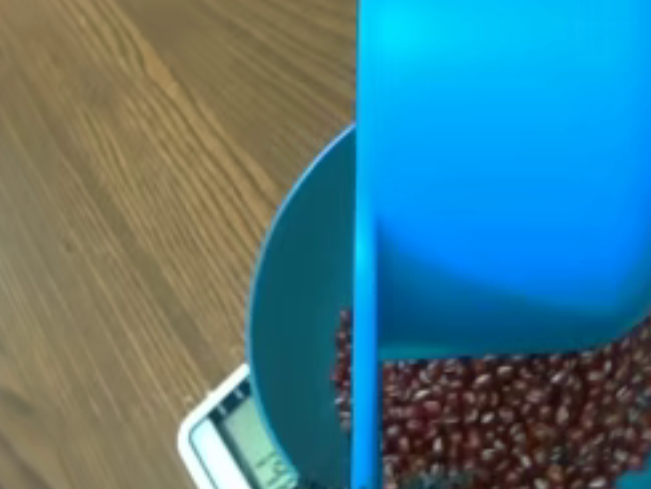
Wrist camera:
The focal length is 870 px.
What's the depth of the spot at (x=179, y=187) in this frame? about 47.0 cm
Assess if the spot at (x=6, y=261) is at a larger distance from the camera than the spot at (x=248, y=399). yes
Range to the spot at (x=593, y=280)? about 10.2 cm
